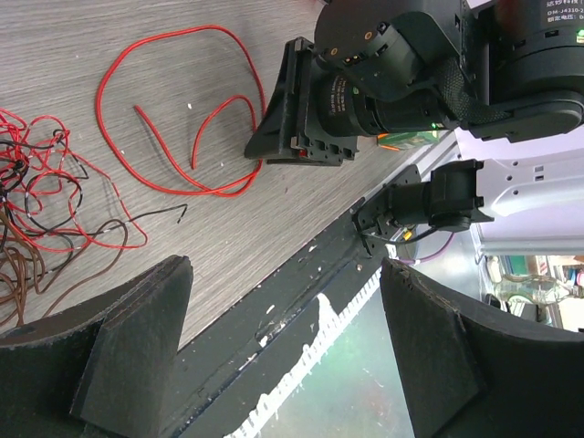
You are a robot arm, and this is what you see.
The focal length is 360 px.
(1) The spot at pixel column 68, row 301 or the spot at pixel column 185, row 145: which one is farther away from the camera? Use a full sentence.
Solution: Comparing the spot at pixel column 185, row 145 and the spot at pixel column 68, row 301, the more distant object is the spot at pixel column 185, row 145.
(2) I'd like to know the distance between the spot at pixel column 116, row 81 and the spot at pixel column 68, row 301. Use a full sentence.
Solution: The straight-line distance between the spot at pixel column 116, row 81 and the spot at pixel column 68, row 301 is 17.8 cm.
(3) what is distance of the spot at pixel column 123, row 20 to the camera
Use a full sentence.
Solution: The range from the camera to the spot at pixel column 123, row 20 is 30.0 cm.
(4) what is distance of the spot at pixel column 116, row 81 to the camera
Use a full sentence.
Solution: Measured from the camera, the spot at pixel column 116, row 81 is 29.3 cm away.
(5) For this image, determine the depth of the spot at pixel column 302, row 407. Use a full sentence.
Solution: From where the picture was taken, the spot at pixel column 302, row 407 is about 40.8 cm away.
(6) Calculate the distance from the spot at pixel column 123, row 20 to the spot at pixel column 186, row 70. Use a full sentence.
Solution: The direct distance between the spot at pixel column 123, row 20 and the spot at pixel column 186, row 70 works out to 6.3 cm.
